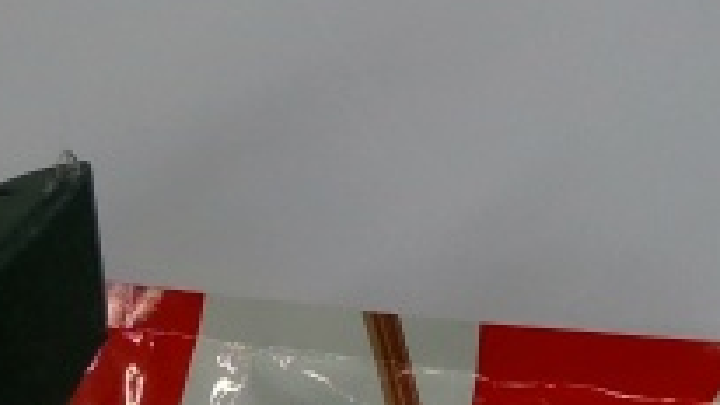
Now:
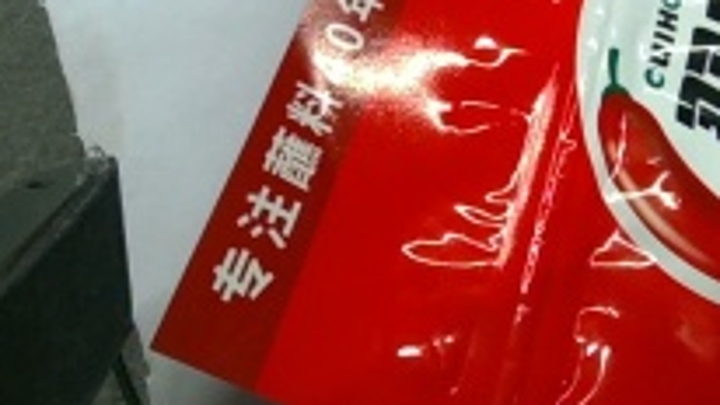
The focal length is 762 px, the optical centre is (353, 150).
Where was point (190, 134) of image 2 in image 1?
out of view
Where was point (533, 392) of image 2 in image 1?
out of view
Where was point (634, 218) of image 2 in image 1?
out of view
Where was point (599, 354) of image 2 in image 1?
out of view
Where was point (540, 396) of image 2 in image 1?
out of view
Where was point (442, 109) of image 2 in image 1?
out of view
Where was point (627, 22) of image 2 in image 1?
out of view
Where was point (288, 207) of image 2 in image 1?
out of view
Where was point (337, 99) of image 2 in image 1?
out of view
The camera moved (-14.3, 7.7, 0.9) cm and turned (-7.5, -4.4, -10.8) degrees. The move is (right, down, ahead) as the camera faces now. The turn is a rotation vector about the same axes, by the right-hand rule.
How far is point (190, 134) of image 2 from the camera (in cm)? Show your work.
In image 1: out of view, so can't triangulate
Depth ≈ 13.8 cm
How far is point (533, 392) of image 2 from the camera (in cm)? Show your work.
In image 1: out of view, so can't triangulate
Depth ≈ 10.6 cm
